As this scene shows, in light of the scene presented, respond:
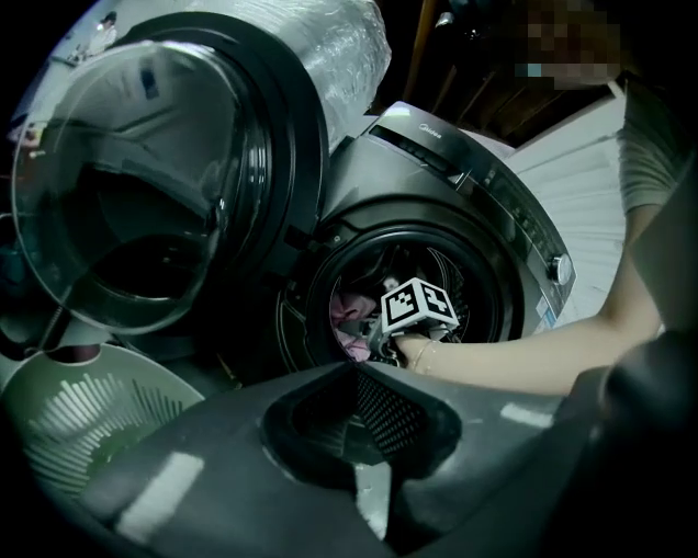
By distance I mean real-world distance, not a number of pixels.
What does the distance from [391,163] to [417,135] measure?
8.4 cm

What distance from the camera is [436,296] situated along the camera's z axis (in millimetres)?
216

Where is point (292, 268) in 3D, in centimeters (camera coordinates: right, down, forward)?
(-9.1, -1.8, 26.0)

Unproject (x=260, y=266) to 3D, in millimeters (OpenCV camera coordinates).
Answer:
(-129, -18, 226)

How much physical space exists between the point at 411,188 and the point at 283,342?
1.254 ft

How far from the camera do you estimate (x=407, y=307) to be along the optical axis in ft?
0.687

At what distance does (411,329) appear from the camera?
0.684 ft

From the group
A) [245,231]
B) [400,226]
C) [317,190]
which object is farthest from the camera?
[400,226]

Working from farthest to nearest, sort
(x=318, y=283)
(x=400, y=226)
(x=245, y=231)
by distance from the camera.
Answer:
(x=318, y=283), (x=400, y=226), (x=245, y=231)

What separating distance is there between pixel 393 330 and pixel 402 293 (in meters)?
0.055

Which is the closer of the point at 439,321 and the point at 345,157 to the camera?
the point at 439,321

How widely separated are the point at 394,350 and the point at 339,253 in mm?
182

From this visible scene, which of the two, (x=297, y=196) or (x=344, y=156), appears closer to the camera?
(x=297, y=196)

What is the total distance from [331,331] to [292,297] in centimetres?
12.1

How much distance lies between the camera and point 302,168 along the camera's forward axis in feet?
0.589

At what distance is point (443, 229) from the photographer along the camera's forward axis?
0.813ft

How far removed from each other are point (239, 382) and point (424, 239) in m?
0.593

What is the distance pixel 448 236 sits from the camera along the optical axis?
0.249m

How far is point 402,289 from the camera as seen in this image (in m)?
0.235

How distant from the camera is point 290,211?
0.664ft

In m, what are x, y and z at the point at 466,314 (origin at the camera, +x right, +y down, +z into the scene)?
(0.275, 0.082, 0.334)

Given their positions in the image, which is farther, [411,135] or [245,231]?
[411,135]

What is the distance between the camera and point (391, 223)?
0.868 feet
